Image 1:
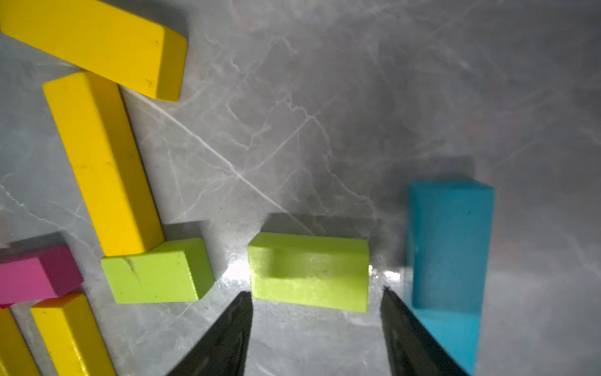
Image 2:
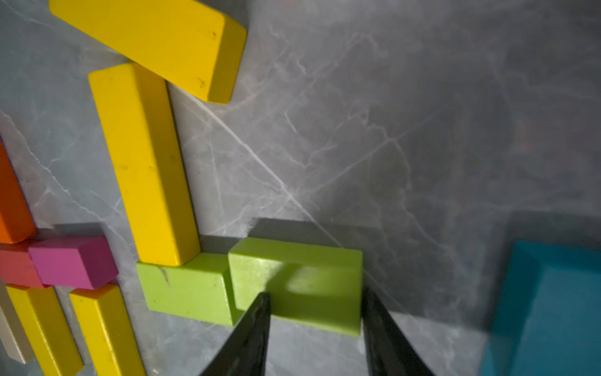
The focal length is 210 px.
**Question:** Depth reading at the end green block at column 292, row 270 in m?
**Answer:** 0.087 m

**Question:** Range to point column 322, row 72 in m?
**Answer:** 0.080 m

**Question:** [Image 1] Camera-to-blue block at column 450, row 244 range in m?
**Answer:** 0.089 m

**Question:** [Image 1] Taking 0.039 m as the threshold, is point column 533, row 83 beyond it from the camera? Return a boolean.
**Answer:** true

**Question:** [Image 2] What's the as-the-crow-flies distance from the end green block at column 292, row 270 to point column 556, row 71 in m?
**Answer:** 0.105 m

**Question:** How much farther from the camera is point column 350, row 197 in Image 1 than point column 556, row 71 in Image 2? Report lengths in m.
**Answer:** 0.045 m

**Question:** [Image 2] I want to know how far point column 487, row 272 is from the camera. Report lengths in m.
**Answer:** 0.080 m

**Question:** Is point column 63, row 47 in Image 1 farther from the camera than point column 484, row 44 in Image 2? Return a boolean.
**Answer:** true

